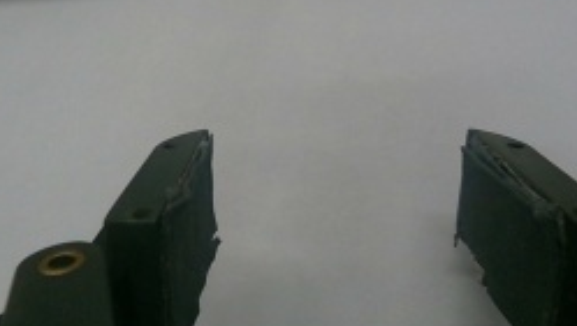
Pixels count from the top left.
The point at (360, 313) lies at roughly 4.6in from the camera.
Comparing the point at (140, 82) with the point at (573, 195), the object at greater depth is the point at (140, 82).
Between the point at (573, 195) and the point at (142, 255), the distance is 2.4in.
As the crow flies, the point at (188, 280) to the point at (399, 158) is 2.9in.
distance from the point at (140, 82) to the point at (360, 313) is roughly 4.4in
